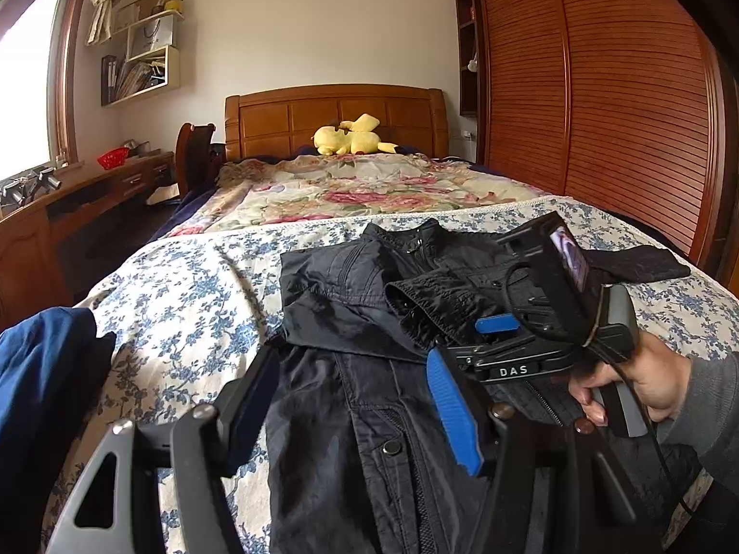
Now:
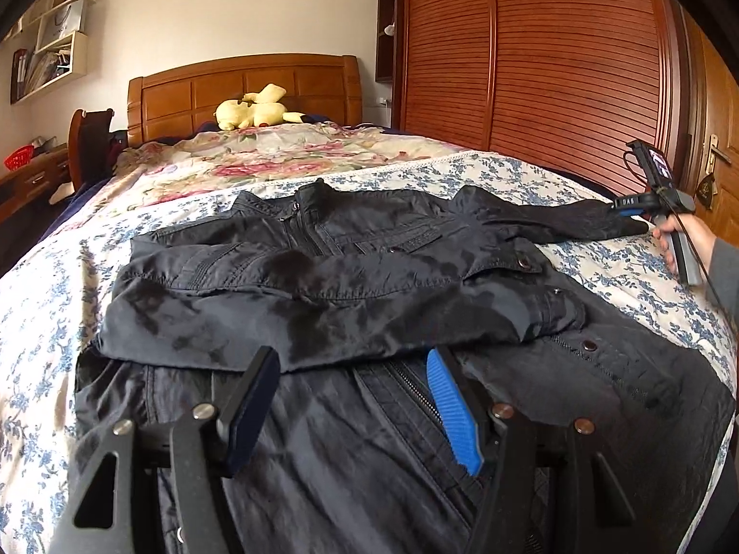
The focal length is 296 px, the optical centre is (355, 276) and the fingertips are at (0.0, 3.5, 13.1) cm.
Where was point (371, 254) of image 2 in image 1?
[480, 285]
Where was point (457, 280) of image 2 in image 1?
[542, 310]
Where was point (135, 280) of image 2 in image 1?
[306, 292]
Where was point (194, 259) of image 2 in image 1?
[349, 279]
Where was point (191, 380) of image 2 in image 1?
[374, 363]
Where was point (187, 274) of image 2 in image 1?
[347, 290]
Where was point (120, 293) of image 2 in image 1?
[295, 300]
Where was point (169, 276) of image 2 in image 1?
[332, 290]
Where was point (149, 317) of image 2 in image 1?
[327, 320]
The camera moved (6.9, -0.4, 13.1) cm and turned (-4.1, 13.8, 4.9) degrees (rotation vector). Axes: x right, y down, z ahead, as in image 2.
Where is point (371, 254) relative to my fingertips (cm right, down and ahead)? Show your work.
Match in image 1: (480, 285)
Lens distortion: too large to triangulate
Depth by eye ≈ 33.8 cm
Right of the camera = (x - centre x) * depth / focal length = (371 - 355) * 33.8 / 296 = 1.8 cm
Down from the camera = (y - centre y) * depth / focal length = (254 - 276) * 33.8 / 296 = -2.5 cm
From the fingertips = (right, down, depth) - fingertips = (1.8, -2.5, 33.8) - (0.0, 3.5, 13.1) = (1.8, -6.0, 20.7) cm
Would closing now pinch that exact spot? no
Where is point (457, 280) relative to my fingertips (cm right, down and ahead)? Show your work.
Match in image 1: (542, 310)
Lens distortion: too large to triangulate
Depth by eye ≈ 27.4 cm
Right of the camera ≈ 9.8 cm
Down from the camera ≈ 0.4 cm
From the fingertips = (right, down, depth) - fingertips = (9.8, 0.4, 27.4) - (0.0, 3.5, 13.1) = (9.8, -3.1, 14.3) cm
Would closing now pinch that exact spot? no
